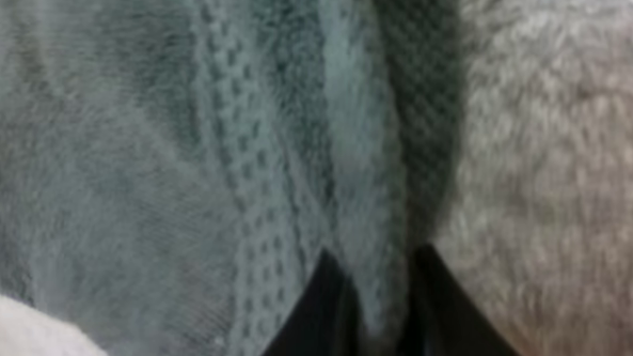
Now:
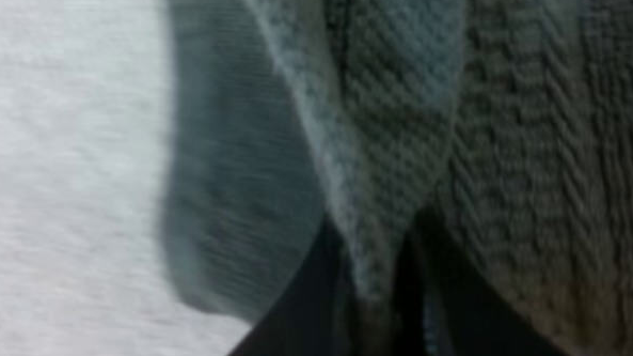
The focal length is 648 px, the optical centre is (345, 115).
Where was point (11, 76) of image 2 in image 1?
out of view
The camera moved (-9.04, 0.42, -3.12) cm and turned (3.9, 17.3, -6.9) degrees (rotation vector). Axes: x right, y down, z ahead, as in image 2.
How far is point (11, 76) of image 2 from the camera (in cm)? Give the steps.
In image 1: out of view, so can't triangulate
Depth ≈ 24.4 cm
